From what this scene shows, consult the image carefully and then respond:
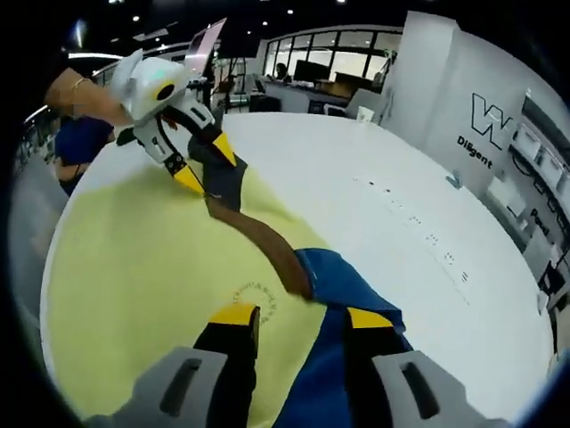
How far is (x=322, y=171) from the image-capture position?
1.036ft

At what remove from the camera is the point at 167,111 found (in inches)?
6.60

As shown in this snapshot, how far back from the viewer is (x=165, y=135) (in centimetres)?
17.3

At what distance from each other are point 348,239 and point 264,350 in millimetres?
149

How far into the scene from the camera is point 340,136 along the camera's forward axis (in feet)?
1.62

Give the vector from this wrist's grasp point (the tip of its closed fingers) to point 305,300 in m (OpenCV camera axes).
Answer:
(-0.004, 0.007, 0.017)

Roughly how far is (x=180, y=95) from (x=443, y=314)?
1.335 ft

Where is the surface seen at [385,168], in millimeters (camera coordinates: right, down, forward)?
(207, -125, 389)

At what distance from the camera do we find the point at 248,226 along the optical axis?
0.616 ft

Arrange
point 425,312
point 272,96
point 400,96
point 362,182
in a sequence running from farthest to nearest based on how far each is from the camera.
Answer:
point 272,96
point 400,96
point 362,182
point 425,312

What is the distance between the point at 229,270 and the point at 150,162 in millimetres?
287

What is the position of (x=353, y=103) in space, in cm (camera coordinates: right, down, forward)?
(66.4, -137.7, 179.3)

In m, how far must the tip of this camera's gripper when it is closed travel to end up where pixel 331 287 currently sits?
0.02

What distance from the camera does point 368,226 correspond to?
0.766ft

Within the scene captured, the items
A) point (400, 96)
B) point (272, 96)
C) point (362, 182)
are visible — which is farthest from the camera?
point (272, 96)

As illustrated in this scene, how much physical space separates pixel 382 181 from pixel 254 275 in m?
0.30

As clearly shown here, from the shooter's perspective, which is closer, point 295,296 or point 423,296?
point 295,296

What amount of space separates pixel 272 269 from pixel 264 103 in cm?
258.1

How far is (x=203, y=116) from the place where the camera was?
0.644 ft

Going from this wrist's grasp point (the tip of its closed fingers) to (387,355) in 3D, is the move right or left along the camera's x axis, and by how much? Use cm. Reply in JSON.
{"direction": "right", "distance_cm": 2.7}

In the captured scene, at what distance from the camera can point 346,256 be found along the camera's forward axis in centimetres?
19.3

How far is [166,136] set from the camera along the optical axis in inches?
6.87

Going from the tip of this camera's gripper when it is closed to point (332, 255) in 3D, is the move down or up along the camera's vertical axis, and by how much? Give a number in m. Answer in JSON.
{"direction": "up", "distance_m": 0.027}

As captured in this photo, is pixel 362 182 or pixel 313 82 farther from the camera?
pixel 313 82

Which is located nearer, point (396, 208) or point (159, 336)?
point (159, 336)

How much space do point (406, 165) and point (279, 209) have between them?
17.71 inches

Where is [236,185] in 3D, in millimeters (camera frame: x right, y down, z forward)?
(-69, -45, 211)
